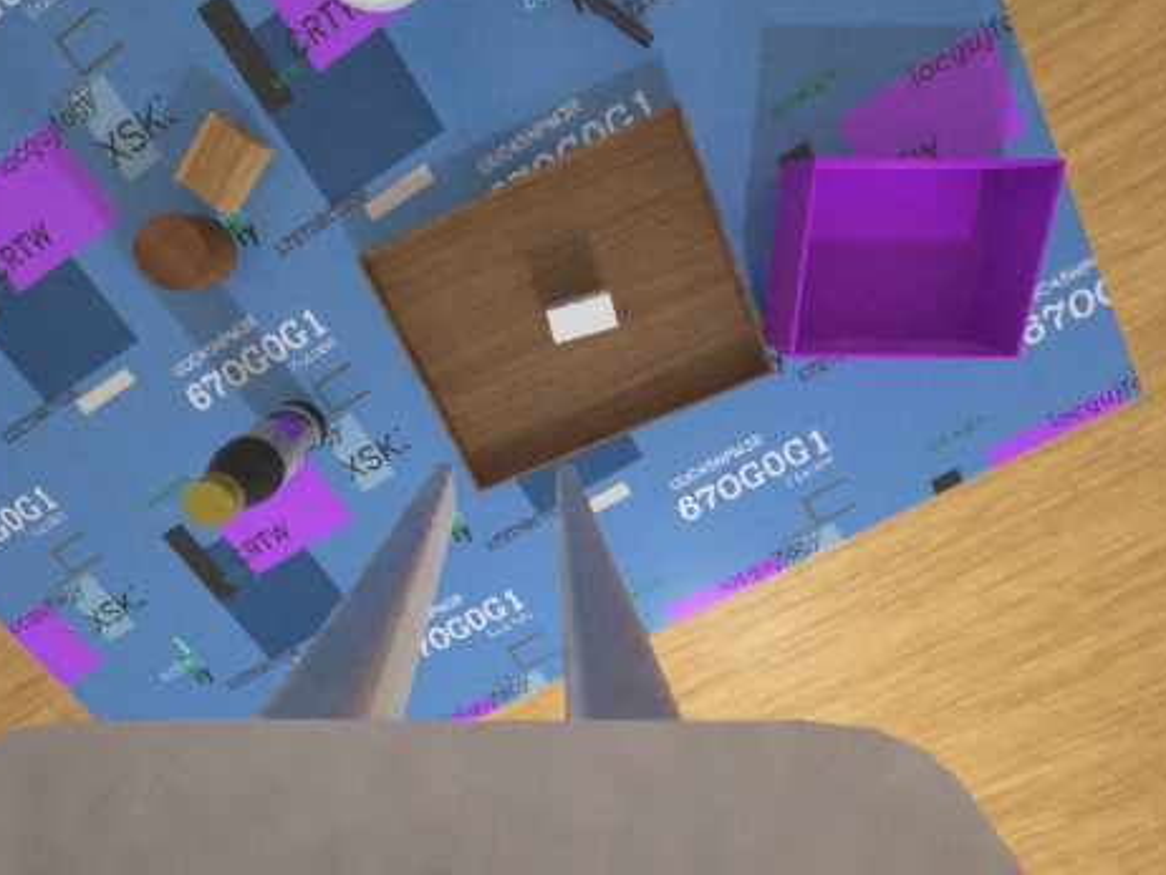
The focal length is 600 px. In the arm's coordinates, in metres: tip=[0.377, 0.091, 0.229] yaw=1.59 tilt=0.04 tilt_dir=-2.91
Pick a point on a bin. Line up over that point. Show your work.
Bin: pixel (909, 255)
Where the gripper would land: (531, 311)
Gap right in the picture ≈ 0.268 m
Gap up in the picture ≈ 0.038 m
Picture right, in the arm's axes = (cos(yaw), sin(yaw)) = (cos(1.59), sin(1.59)) = (-0.019, 1.000)
Picture up, in the arm's axes = (-sin(yaw), cos(yaw)) = (-1.000, -0.019)
Move = gap right × picture right + gap up × picture up = 0.268 × (-0.019, 1.000) + 0.038 × (-1.000, -0.019) = (-0.043, 0.267) m
Goal = tip + move = (0.377, 0.091) + (-0.043, 0.267) = (0.334, 0.358) m
Length of the move = √((-0.043)² + 0.267²) = 0.270 m
Lined up already (within 0.02 m)? 0.270 ≥ 0.02, so no
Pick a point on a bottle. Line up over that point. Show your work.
Bottle: pixel (256, 465)
Where the gripper would land: (531, 311)
Gap right in the picture ≈ -0.169 m
Gap up in the picture ≈ -0.080 m
Picture right, in the arm's axes = (cos(yaw), sin(yaw)) = (cos(1.59), sin(1.59)) = (-0.019, 1.000)
Picture up, in the arm's axes = (-sin(yaw), cos(yaw)) = (-1.000, -0.019)
Move = gap right × picture right + gap up × picture up = -0.169 × (-0.019, 1.000) + (-0.080) × (-1.000, -0.019) = (0.083, -0.167) m
Goal = tip + move = (0.377, 0.091) + (0.083, -0.167) = (0.460, -0.076) m
Length of the move = √(0.083² + (-0.167)²) = 0.186 m
Lined up already (within 0.02 m)? 0.186 ≥ 0.02, so no
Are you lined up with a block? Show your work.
Block: pixel (581, 316)
Where the gripper would land: (531, 311)
Gap right in the picture ≈ 0.036 m
Gap up in the picture ≈ 0.000 m
Picture right, in the arm's axes = (cos(yaw), sin(yaw)) = (cos(1.59), sin(1.59)) = (-0.019, 1.000)
Picture up, in the arm's axes = (-sin(yaw), cos(yaw)) = (-1.000, -0.019)
Move = gap right × picture right + gap up × picture up = 0.036 × (-0.019, 1.000) + 0.000 × (-1.000, -0.019) = (-0.001, 0.036) m
Goal = tip + move = (0.377, 0.091) + (-0.001, 0.036) = (0.376, 0.127) m
Length of the move = √((-0.001)² + 0.036²) = 0.036 m
Lined up (within 0.02 m)? 0.036 ≥ 0.02, so no
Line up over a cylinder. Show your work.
Cylinder: pixel (185, 250)
Where the gripper would land: (531, 311)
Gap right in the picture ≈ -0.228 m
Gap up in the picture ≈ 0.046 m
Picture right, in the arm's axes = (cos(yaw), sin(yaw)) = (cos(1.59), sin(1.59)) = (-0.019, 1.000)
Picture up, in the arm's axes = (-sin(yaw), cos(yaw)) = (-1.000, -0.019)
Move = gap right × picture right + gap up × picture up = -0.228 × (-0.019, 1.000) + 0.046 × (-1.000, -0.019) = (-0.042, -0.229) m
Goal = tip + move = (0.377, 0.091) + (-0.042, -0.229) = (0.335, -0.138) m
Length of the move = √((-0.042)² + (-0.229)²) = 0.233 m
Lined up already (within 0.02 m)? 0.233 ≥ 0.02, so no
